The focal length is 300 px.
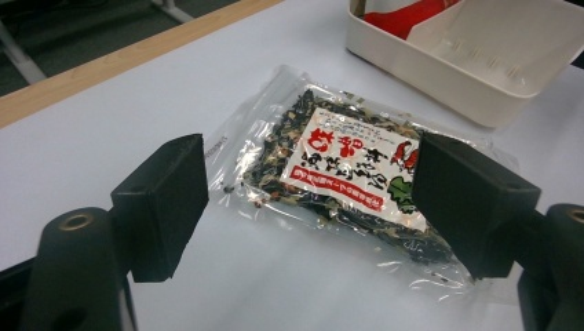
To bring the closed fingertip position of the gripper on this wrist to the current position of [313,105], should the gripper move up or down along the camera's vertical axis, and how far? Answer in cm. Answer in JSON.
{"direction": "up", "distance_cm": 5.7}

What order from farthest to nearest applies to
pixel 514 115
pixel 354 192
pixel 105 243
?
pixel 514 115 > pixel 354 192 > pixel 105 243

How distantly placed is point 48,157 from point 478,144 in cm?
40.3

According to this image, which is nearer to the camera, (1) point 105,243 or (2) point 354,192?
(1) point 105,243

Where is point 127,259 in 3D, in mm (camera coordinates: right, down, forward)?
(-38, 21, 68)

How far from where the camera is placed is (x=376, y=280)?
216 mm

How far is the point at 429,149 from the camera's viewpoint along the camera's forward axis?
0.319ft

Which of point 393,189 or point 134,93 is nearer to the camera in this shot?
point 393,189

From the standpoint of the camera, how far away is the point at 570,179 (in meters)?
0.290

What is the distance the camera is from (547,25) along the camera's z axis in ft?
1.078

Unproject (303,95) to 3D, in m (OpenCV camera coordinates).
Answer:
(0.012, -0.073, 0.314)

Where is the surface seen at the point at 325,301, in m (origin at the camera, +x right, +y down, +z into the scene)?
(0.023, 0.093, 0.205)

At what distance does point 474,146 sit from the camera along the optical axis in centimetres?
29.7

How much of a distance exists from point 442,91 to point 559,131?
0.468 feet

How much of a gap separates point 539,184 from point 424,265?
0.168 m

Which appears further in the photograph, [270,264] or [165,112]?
[165,112]

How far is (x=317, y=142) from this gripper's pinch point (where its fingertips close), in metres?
0.166

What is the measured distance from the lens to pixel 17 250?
209 millimetres

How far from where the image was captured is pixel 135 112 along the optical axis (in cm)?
29.8

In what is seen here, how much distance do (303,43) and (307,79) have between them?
0.295 feet

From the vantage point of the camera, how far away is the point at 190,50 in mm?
368

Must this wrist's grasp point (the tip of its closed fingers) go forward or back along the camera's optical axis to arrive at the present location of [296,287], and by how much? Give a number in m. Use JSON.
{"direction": "forward", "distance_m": 0.101}

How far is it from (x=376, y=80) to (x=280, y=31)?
0.155 m

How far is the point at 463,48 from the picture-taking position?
397mm

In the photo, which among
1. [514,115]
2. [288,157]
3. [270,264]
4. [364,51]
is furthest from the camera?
[364,51]

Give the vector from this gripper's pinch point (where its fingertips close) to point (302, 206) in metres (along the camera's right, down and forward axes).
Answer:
(0.003, 0.036, 0.123)

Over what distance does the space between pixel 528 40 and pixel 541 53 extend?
0.82 inches
